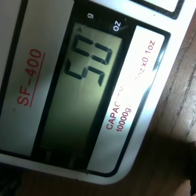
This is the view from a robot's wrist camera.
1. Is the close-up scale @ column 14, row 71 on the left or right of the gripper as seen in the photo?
left
